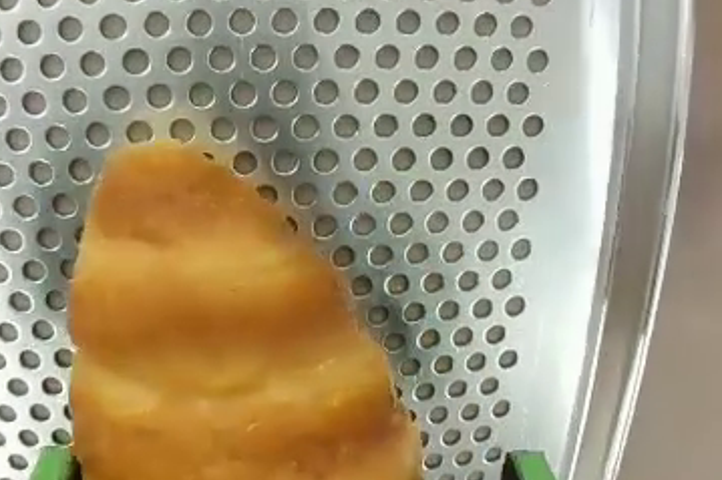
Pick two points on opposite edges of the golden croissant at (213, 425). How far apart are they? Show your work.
Physical size ≈ 5.7 cm
Edges: (76, 454), (395, 389)
Size in pixels = √((395 - 76)² + (454 - 389)²) = 326 px
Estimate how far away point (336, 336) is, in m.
0.122
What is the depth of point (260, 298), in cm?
11.4
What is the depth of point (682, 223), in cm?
16.0
